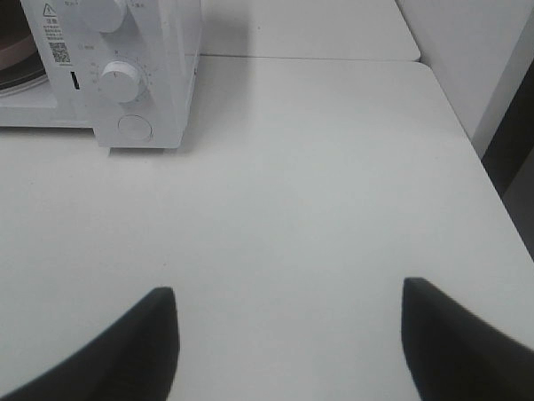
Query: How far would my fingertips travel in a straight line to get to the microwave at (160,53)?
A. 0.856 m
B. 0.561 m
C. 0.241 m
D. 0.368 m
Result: D
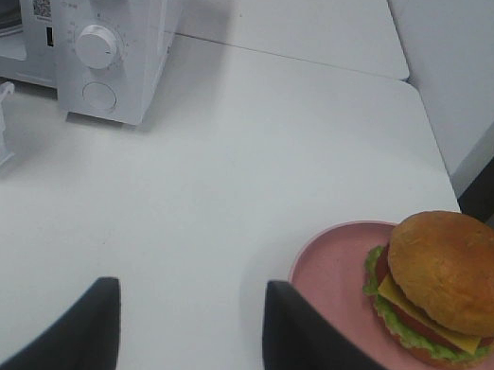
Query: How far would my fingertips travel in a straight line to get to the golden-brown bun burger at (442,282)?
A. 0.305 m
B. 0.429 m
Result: A
